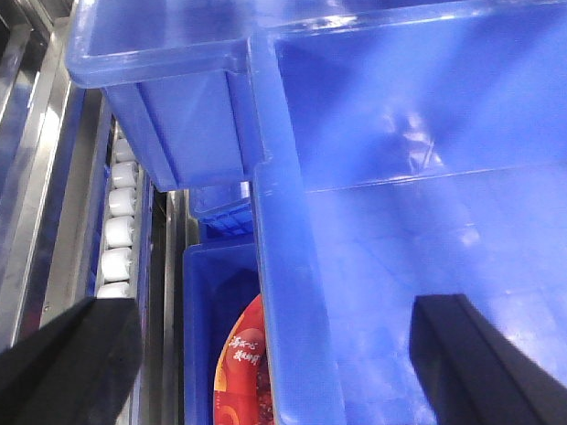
Looking through the camera, the red packet near column 244, row 360 is about 30.0 inches away.
From the lens, the spot at column 338, row 272 is about 14.8 inches away.
Of the spot at column 80, row 58 and the spot at column 33, row 246, the one nearer the lens is the spot at column 80, row 58.
The spot at column 396, row 241 has a depth from the camera of 15.2 inches.
Along the camera's viewing axis, the spot at column 501, row 225 is 15.4 inches out.
Straight-line distance, the red packet near column 244, row 360 to the spot at column 80, row 58: 22.7 inches.
Depth comparison of the spot at column 46, row 292 and the spot at column 475, row 115: the farther is the spot at column 46, row 292.
